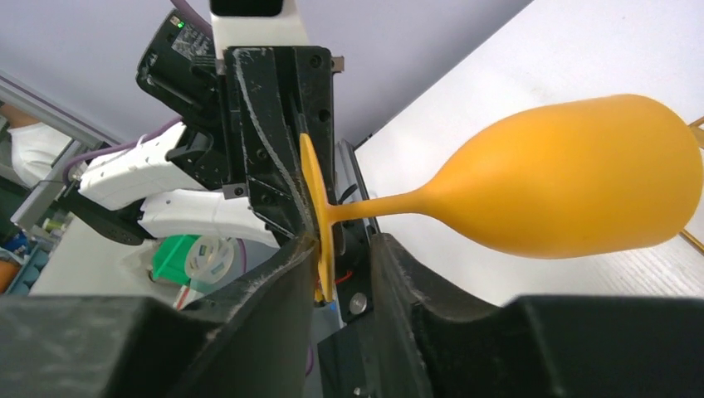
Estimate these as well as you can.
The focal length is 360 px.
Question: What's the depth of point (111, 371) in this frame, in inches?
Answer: 1.3 in

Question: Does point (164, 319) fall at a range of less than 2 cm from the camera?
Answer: no

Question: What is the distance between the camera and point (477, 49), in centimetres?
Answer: 60.8 cm

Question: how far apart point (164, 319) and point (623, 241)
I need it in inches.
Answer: 7.3 in

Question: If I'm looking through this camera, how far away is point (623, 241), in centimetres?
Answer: 15.9 cm

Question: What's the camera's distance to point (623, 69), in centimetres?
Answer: 40.5 cm

